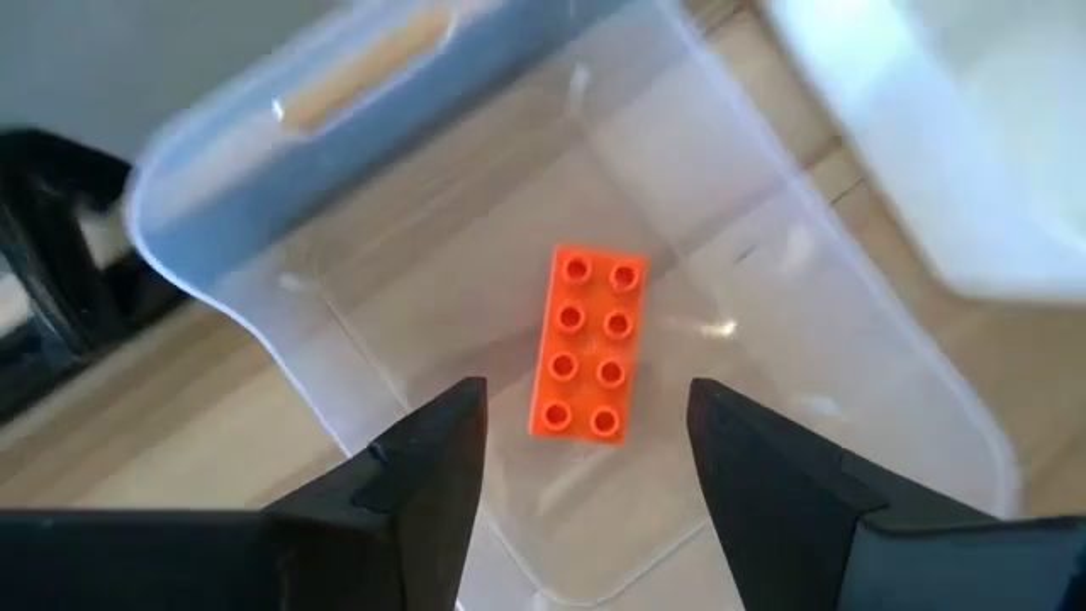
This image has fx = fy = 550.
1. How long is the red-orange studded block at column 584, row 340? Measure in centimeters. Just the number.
6.2
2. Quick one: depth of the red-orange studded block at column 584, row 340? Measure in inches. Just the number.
7.1
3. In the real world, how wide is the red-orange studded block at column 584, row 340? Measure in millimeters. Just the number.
32
